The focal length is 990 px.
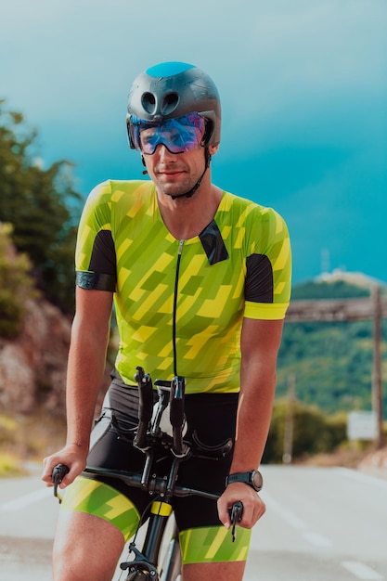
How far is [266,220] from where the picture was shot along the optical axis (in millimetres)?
3412

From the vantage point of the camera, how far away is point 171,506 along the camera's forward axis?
3.30 m

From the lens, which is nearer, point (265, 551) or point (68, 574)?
point (68, 574)

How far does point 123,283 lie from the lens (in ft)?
11.2

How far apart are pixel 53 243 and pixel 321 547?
154ft

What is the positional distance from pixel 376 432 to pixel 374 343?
3587mm

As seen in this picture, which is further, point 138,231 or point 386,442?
point 386,442

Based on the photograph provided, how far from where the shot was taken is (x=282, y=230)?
3.41 m

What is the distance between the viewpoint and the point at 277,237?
11.1 ft

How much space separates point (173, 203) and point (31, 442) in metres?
30.5

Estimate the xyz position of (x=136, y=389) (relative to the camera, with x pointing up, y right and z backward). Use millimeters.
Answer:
(-352, -202, -3543)

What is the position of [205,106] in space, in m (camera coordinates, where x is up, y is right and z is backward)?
(0.59, 0.04, -3.16)

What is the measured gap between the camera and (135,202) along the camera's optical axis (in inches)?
136

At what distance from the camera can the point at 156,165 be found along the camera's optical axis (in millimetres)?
3174

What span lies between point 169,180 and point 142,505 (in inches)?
42.2

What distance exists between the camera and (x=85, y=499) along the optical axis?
3.21m

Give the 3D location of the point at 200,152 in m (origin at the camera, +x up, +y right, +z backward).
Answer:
(0.45, 0.02, -3.22)

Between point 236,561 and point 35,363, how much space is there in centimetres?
4247

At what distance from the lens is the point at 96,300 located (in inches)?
133

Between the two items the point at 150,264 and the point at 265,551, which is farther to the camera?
the point at 265,551

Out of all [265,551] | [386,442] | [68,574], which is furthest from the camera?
[386,442]

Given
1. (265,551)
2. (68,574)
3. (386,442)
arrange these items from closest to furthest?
(68,574), (265,551), (386,442)

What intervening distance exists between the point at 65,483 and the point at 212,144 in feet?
3.89
